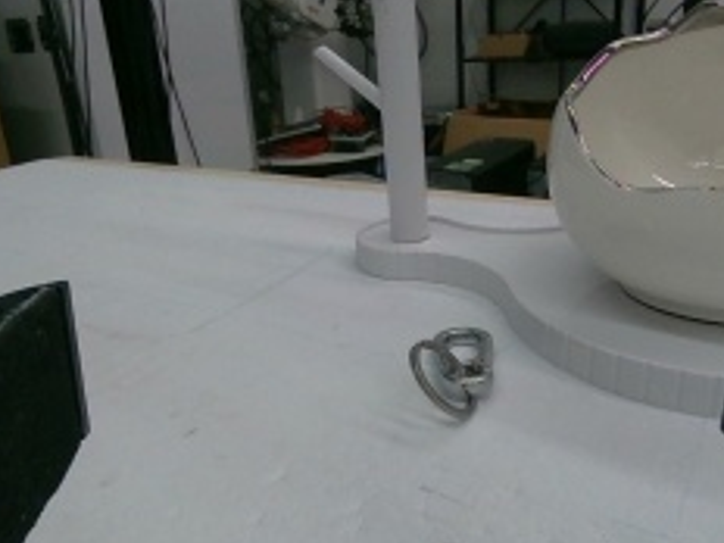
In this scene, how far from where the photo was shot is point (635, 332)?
0.250 m

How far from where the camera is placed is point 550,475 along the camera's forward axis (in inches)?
7.87

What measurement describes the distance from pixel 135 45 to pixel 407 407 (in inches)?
52.29

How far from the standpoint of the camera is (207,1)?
2.284 metres

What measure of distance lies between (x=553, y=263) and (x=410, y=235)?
0.249ft

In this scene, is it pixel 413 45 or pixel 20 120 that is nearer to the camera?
pixel 413 45

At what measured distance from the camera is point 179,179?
0.583 meters

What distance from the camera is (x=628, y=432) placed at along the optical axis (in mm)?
216

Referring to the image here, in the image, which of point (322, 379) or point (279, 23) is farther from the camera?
point (279, 23)

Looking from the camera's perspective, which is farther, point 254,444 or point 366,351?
point 366,351

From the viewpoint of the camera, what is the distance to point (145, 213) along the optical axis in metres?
0.487

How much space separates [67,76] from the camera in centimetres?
145.2

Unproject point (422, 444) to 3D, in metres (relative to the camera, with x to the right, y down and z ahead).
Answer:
(0.019, 0.055, 0.216)

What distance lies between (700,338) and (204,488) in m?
0.175

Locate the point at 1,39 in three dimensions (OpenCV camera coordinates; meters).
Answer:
(-1.137, -0.734, 2.081)

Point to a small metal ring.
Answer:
[450, 372]

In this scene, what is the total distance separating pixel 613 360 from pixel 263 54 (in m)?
2.818

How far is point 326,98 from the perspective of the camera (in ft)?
9.751
